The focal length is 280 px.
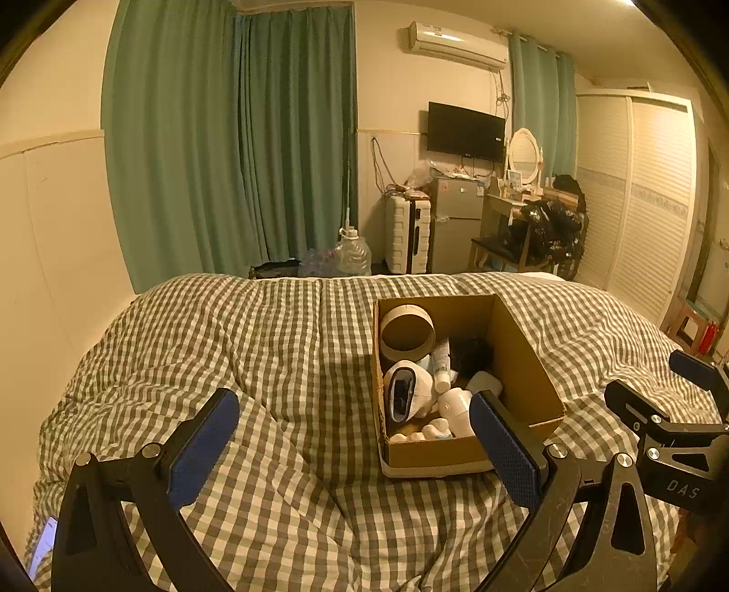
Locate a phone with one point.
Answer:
[43,542]

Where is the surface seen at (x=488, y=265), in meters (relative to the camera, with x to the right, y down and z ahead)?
(1.261, -0.428, 2.375)

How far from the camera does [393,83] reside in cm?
170.3

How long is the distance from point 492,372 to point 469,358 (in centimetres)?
5.2

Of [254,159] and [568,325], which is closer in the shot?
[568,325]

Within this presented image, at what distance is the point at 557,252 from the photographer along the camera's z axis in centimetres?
121.8

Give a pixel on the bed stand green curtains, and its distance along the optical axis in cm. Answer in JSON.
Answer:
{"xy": [228, 137], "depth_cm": 164.3}

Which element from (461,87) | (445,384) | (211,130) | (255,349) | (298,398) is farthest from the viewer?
(461,87)

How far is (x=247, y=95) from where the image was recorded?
5.350 ft

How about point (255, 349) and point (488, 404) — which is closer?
point (488, 404)

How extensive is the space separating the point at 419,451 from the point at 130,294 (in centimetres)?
92.7

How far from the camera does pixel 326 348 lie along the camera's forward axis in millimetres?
457

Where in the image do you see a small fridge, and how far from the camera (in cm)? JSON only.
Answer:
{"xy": [456, 223], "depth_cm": 195.0}

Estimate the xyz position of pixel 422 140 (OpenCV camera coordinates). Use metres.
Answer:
(0.568, -1.411, 1.956)

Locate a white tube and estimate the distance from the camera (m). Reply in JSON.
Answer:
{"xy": [441, 364], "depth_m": 0.354}

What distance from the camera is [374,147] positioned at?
6.544ft

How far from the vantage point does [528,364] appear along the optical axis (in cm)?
28.4

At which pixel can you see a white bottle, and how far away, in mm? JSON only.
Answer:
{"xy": [456, 408], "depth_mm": 304}

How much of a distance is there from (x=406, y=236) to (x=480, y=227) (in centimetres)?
62.7

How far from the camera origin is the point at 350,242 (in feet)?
5.769

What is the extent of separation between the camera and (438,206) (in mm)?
1875

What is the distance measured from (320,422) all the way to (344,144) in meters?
2.280

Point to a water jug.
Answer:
[352,255]
